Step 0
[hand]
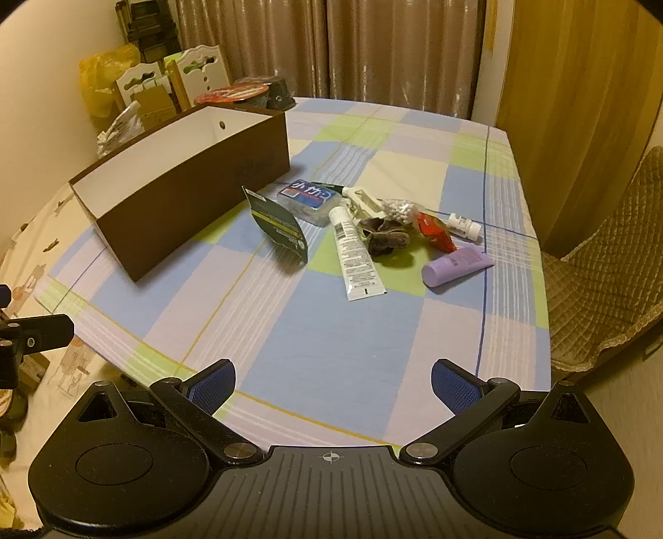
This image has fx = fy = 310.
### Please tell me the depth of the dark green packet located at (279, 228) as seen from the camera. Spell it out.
three hundred fifty-seven millimetres

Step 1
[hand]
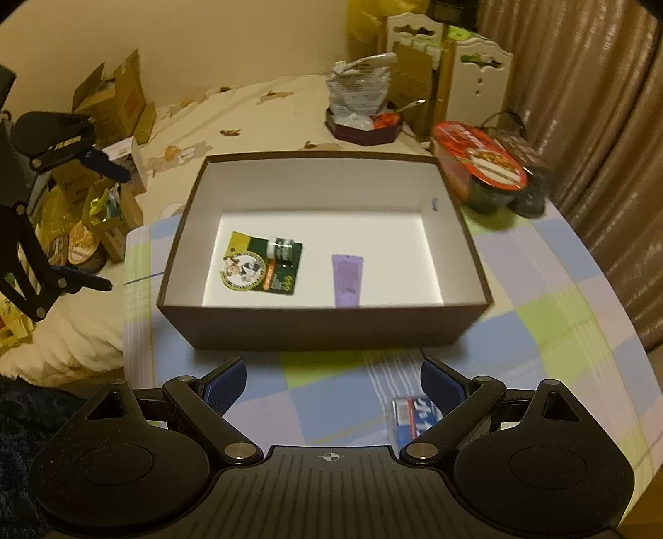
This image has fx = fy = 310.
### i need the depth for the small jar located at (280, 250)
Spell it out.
four hundred sixteen millimetres

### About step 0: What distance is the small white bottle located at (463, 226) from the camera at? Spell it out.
three hundred eighty-five millimetres

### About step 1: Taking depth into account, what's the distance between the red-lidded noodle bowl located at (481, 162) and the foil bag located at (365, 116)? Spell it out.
seven hundred eighty millimetres

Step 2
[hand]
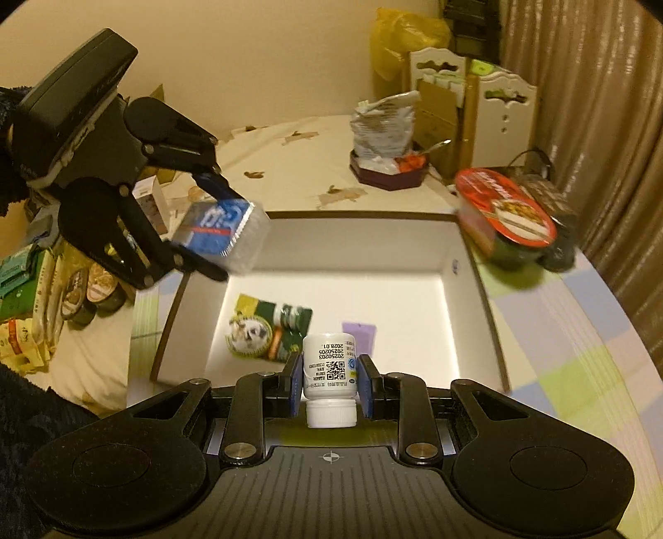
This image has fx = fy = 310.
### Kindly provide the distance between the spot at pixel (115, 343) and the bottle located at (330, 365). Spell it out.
eight hundred thirty-two millimetres

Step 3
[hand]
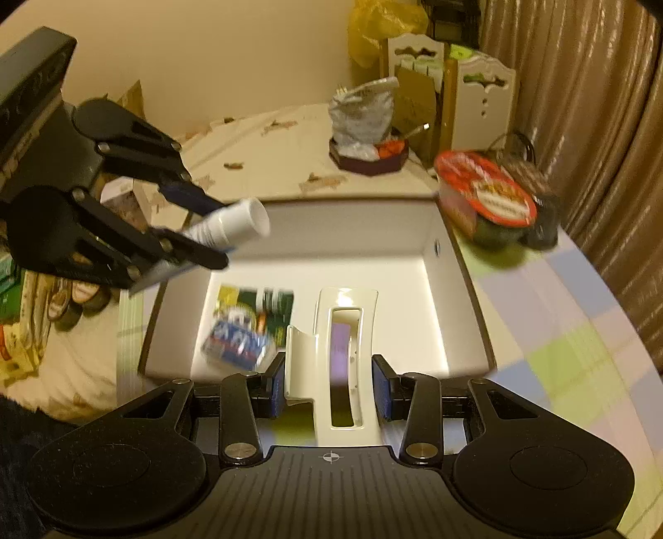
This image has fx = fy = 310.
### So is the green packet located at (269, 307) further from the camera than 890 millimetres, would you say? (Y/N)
N

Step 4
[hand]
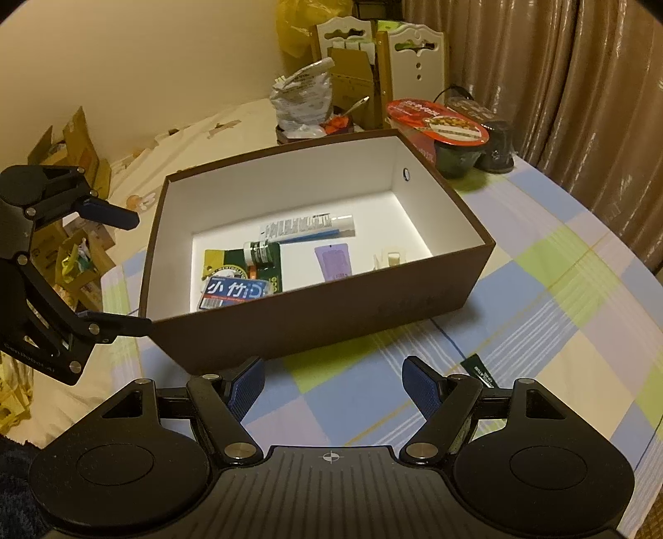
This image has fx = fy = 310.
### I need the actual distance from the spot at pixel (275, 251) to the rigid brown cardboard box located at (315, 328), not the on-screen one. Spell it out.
one hundred sixty-six millimetres

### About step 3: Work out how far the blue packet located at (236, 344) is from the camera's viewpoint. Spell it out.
three hundred fifty-four millimetres

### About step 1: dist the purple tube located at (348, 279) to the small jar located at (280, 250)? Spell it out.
one hundred millimetres

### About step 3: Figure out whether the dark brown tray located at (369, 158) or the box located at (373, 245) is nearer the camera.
the box

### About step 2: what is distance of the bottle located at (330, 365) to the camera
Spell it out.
one hundred twenty millimetres

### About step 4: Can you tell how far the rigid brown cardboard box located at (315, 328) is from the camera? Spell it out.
two hundred eighty-seven millimetres

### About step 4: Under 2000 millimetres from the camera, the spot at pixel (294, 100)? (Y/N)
Y

